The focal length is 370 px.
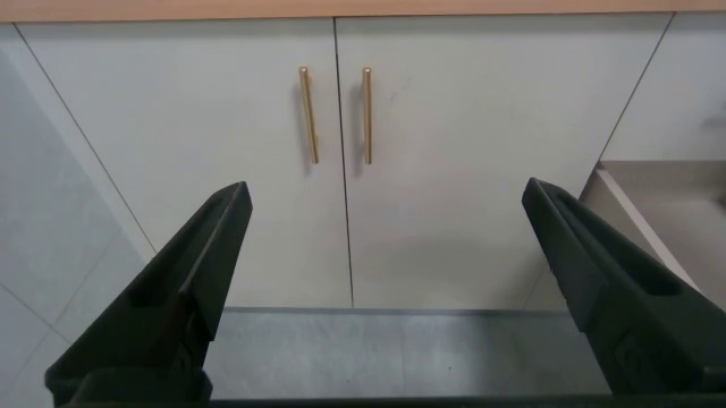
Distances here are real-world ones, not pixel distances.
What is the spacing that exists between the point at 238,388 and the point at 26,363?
18.03 inches

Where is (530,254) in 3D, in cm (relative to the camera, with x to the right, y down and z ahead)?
(34.7, 9.6, 76.1)

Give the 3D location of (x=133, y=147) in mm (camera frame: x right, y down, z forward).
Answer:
(-357, -94, 576)

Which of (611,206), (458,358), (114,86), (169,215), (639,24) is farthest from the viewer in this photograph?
(458,358)

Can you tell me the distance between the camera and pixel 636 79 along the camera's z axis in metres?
0.498

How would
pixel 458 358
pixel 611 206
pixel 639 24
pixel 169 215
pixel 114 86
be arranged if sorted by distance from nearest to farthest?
1. pixel 639 24
2. pixel 114 86
3. pixel 611 206
4. pixel 169 215
5. pixel 458 358

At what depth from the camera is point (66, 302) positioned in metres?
0.585

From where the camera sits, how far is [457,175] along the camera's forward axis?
61.6cm

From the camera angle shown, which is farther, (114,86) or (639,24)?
(114,86)

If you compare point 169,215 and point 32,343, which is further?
point 169,215

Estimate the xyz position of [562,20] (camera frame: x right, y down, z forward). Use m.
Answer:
(0.241, -0.225, 0.442)

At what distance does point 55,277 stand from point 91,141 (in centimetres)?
21.7

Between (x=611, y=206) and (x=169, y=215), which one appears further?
(x=169, y=215)

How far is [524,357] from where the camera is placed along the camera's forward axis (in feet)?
3.047

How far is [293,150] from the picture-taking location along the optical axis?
0.580 meters

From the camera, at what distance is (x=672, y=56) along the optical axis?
47.5 cm

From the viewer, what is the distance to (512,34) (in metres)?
0.456

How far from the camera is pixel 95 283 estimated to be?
645 mm

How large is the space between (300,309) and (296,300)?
16.3cm

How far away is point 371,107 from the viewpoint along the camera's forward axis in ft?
1.737

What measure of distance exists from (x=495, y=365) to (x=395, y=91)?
0.744 metres

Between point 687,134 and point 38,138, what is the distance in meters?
0.965

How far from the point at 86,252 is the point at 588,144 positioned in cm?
83.8
